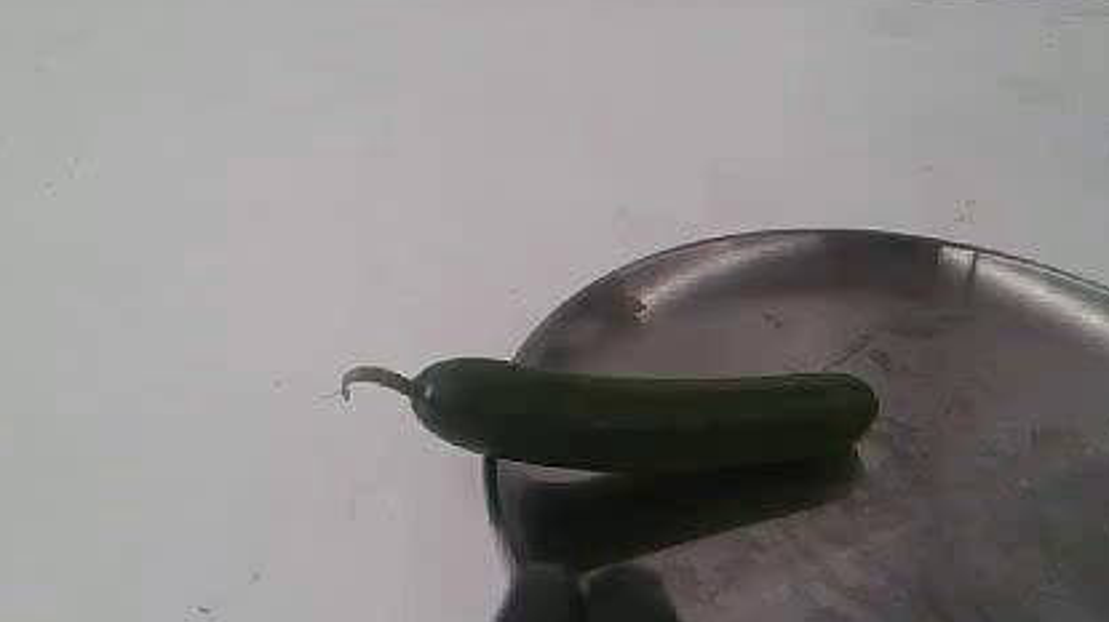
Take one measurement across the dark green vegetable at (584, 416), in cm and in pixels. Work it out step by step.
Actual size ≈ 13.4 cm
Edges: (414, 409), (865, 429)
Apparent size = √((865 - 414)² + (429 - 409)²) = 451 px
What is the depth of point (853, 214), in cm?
51.7
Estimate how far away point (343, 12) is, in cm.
65.4
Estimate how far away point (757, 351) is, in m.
0.428
